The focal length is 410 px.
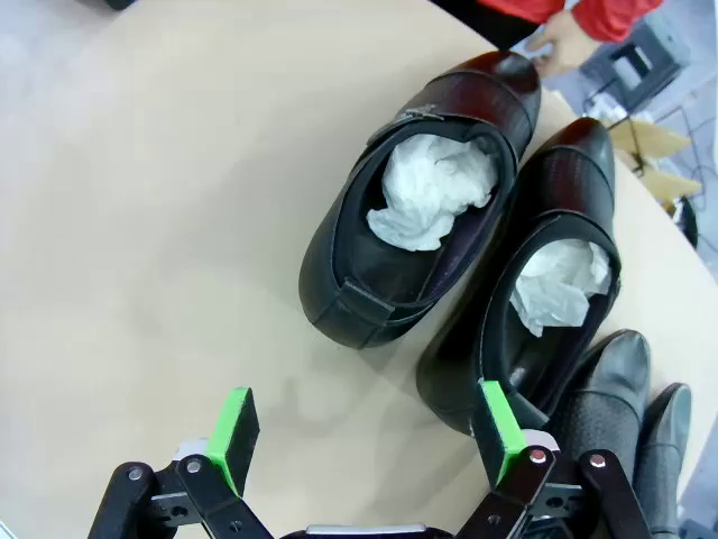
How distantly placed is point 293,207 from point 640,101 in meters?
1.755

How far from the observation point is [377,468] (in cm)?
24.9

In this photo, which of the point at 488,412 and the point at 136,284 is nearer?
the point at 488,412

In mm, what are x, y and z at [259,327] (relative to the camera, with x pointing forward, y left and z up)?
(251, 63, -32)

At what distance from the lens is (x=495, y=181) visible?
0.209 metres

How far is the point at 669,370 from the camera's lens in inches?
11.89

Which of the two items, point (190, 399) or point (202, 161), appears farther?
point (202, 161)

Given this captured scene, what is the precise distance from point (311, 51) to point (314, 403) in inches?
10.38

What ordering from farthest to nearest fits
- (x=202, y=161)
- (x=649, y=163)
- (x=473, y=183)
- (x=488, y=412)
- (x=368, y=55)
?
(x=649, y=163)
(x=368, y=55)
(x=202, y=161)
(x=473, y=183)
(x=488, y=412)

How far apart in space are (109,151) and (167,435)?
206 mm

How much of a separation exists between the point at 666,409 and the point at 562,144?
0.787 feet

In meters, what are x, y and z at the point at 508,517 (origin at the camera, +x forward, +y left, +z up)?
(0.073, -0.032, -0.052)

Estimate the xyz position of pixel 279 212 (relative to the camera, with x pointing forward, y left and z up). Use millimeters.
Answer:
(265, 53, 43)

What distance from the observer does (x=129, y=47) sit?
26.5cm

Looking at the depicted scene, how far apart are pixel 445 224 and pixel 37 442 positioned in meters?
0.322

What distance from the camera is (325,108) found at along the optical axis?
0.925ft

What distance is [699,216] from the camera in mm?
1422

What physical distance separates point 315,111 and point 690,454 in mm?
493

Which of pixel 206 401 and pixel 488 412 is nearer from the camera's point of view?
pixel 488 412

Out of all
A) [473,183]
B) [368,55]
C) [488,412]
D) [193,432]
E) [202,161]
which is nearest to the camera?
[488,412]

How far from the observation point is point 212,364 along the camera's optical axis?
0.796ft

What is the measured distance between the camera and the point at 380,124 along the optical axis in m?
0.287

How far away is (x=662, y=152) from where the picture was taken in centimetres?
103.4
